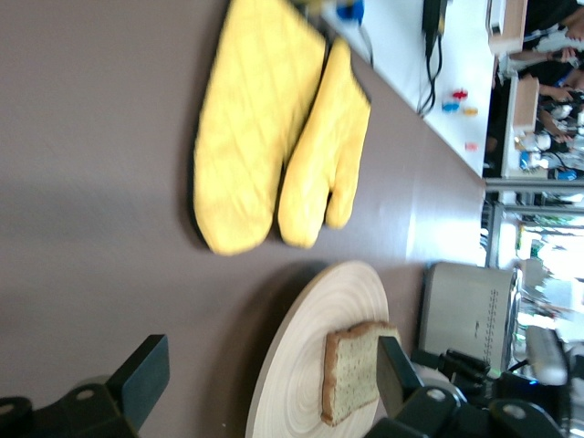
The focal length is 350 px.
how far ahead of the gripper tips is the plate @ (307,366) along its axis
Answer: Approximately 222 millimeters.
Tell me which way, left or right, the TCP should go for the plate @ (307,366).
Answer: Right!
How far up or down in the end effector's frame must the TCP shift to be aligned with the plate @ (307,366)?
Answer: 119 millimeters down.
